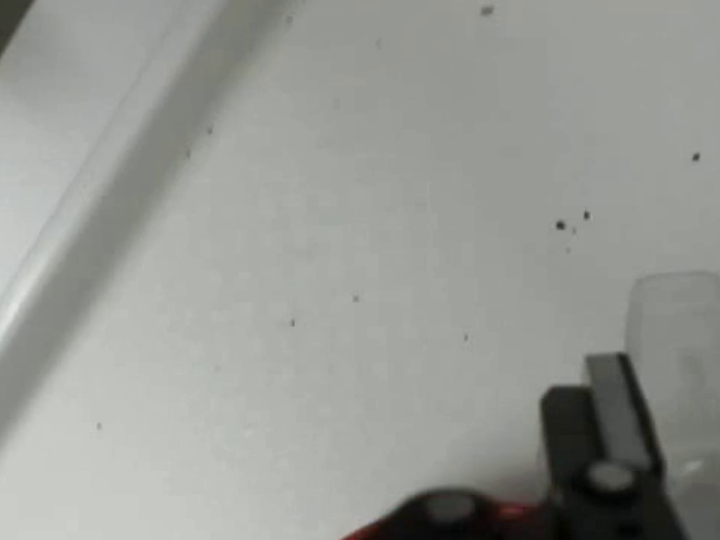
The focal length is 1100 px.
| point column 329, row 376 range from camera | 381 millimeters |
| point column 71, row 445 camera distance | 423 millimeters |
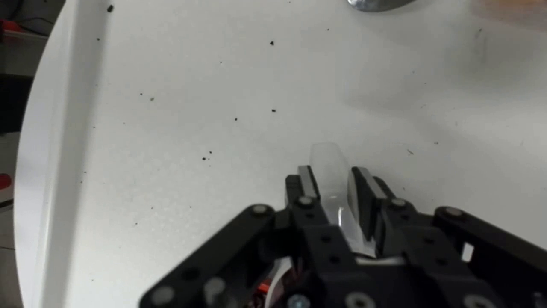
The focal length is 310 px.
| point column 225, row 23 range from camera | 254 millimeters |
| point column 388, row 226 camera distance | 118 millimeters |
